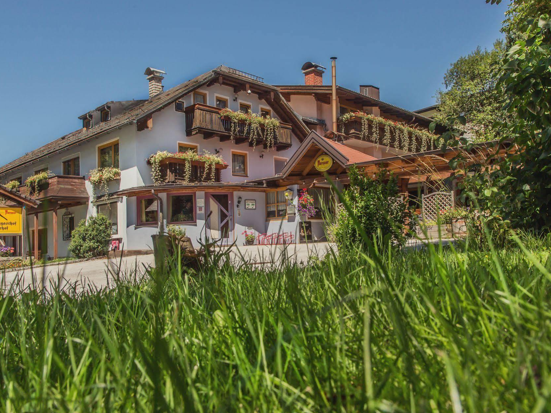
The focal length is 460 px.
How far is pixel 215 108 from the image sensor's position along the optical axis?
21.4 meters

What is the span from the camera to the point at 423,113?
45.0 metres

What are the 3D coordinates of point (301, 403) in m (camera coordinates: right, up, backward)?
(0.04, -0.33, -0.77)

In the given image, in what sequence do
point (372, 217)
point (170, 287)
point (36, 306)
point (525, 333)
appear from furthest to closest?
point (372, 217)
point (170, 287)
point (36, 306)
point (525, 333)

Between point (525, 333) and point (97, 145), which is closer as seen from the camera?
point (525, 333)

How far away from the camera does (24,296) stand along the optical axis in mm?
1944

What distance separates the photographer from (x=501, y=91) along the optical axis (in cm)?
498

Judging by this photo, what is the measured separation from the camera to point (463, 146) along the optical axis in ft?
17.3

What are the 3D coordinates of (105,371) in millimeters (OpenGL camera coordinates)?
(-353, -343, -948)

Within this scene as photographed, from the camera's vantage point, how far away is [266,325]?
121cm

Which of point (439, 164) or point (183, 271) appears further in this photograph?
point (439, 164)

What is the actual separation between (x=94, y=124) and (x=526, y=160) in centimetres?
2417

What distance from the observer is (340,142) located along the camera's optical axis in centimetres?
2605

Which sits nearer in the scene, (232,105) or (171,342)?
(171,342)

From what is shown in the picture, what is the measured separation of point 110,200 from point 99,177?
1.21 meters

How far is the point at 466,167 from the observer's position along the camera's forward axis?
565 centimetres

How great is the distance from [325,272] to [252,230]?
19747mm

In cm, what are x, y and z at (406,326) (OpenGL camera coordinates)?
(26, -23, -91)

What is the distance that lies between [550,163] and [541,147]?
0.19 metres

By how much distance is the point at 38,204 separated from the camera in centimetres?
2000

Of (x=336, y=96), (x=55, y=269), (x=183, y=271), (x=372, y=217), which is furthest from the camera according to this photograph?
(x=336, y=96)

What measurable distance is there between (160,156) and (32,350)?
19.6m

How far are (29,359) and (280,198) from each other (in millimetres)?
20866
